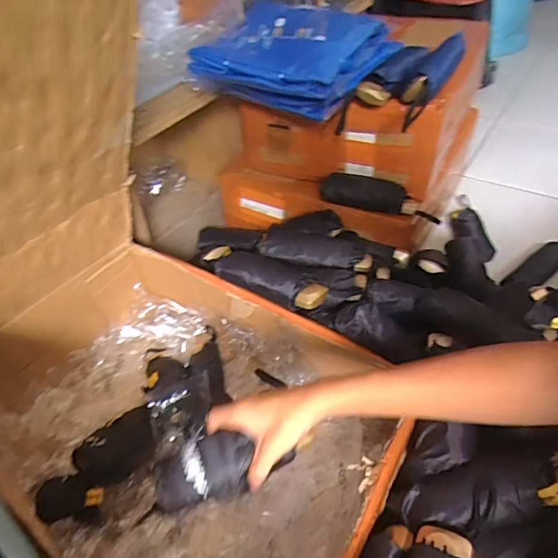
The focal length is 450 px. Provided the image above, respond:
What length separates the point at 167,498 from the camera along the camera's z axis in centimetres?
43.9

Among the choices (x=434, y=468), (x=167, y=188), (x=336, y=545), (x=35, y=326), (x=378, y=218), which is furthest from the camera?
(x=167, y=188)

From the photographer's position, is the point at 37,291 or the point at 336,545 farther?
the point at 37,291

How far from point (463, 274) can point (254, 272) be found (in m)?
0.416

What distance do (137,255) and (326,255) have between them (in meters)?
0.318

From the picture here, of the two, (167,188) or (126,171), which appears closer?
(126,171)

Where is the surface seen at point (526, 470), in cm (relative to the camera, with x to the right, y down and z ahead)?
(22.6, 17.5, 41.4)

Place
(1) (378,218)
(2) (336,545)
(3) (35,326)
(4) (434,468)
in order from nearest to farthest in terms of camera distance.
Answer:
(4) (434,468) → (2) (336,545) → (3) (35,326) → (1) (378,218)

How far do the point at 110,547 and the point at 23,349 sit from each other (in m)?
0.315

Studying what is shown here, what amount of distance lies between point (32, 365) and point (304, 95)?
23.03 inches

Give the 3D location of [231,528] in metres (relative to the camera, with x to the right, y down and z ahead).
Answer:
(-0.063, 0.327, 0.588)

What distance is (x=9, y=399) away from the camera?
2.206ft

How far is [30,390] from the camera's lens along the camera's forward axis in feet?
2.277

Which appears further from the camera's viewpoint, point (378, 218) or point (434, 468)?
point (378, 218)

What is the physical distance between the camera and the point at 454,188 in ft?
3.668

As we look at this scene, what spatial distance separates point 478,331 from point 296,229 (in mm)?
333

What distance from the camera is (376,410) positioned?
44.3cm

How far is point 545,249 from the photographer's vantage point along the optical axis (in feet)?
3.074

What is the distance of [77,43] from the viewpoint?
42.8 cm

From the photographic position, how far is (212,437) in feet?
1.609

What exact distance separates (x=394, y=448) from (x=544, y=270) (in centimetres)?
64.3

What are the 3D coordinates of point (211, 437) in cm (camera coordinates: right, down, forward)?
(-7.3, 17.3, 48.9)

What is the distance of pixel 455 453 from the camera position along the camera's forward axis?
0.459 m
